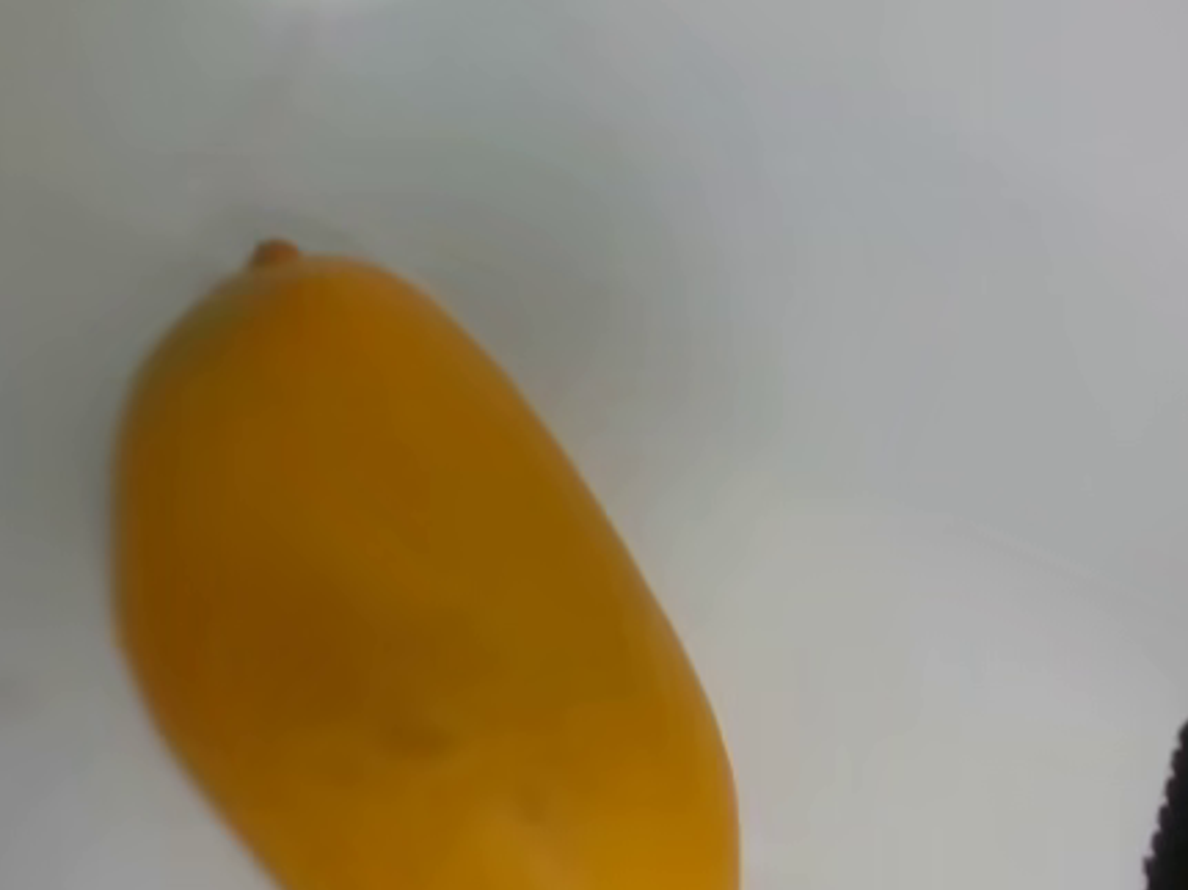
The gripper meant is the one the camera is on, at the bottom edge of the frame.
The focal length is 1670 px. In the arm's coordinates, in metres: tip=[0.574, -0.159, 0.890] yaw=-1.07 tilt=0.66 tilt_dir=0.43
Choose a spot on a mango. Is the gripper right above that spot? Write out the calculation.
Mango: at (423, 665)
Spot straight below the gripper: (394, 863)
Error right in the image ≈ 0.003 m
Error up in the image ≈ 0.022 m
Image right, in the arm's axes = (cos(yaw), sin(yaw)) = (cos(-1.07), sin(-1.07)) = (0.480, -0.877)
Image up, in the arm's axes = (-sin(yaw), cos(yaw)) = (0.877, 0.480)
Move = error right · image right + error up · image up = 0.003 · (0.480, -0.877) + 0.022 · (0.877, 0.480) = (0.021, 0.008) m
Target = tip + move = (0.574, -0.159) + (0.021, 0.008) = (0.595, -0.151) m
Distance to move = √(0.021² + 0.008²) = 0.022 m
Lined up (within 0.02 m)? 0.022 ≥ 0.02, so no
